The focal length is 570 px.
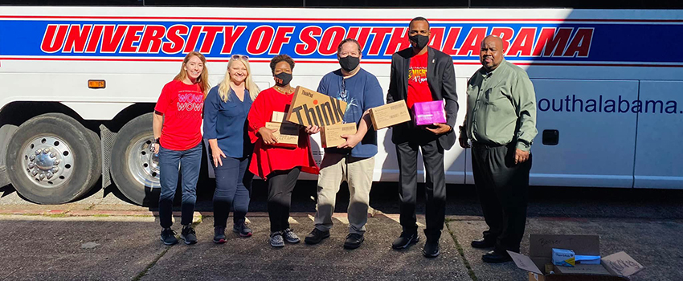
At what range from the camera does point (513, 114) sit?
438cm

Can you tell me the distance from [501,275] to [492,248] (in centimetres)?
68

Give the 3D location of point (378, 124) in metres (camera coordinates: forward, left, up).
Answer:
(4.48, -0.29, 0.13)

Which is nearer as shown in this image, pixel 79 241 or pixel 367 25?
pixel 79 241

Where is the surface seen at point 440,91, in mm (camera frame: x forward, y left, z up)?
(4617, -799, 392)

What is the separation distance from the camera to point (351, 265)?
4.57 meters

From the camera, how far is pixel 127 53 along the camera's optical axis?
6238mm

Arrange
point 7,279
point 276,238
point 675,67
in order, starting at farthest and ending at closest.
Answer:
point 675,67, point 276,238, point 7,279

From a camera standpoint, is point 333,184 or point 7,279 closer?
point 7,279

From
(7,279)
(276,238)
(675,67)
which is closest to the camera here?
(7,279)

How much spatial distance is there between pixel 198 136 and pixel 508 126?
263 cm

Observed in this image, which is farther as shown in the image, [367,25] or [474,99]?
[367,25]

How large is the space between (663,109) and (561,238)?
10.8ft

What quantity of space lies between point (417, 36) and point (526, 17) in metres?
2.07

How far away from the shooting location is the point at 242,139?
16.4 feet

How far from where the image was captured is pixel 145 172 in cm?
662

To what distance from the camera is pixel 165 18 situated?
6.21 m

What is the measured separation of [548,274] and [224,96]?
288 centimetres

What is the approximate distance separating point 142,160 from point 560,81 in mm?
4722

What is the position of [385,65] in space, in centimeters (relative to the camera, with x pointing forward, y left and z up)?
(618, -47, 81)

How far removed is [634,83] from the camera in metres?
6.04

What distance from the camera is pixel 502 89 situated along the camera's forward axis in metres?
4.34

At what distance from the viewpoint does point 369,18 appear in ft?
20.1
